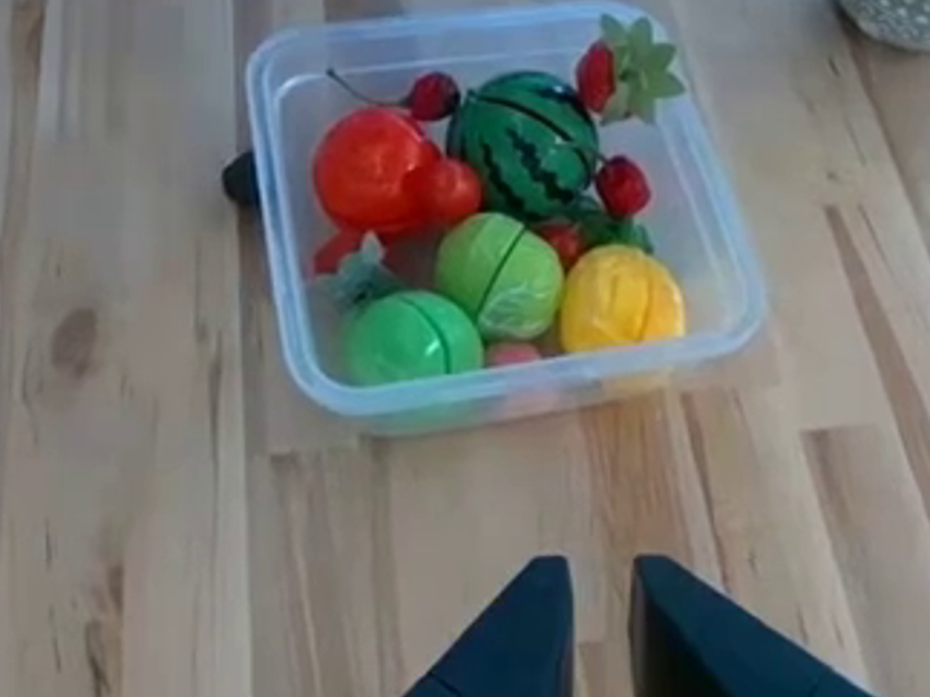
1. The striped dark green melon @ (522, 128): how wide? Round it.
Something like 5 cm.
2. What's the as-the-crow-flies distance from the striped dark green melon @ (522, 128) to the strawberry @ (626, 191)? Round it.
Straight line: 5 cm.
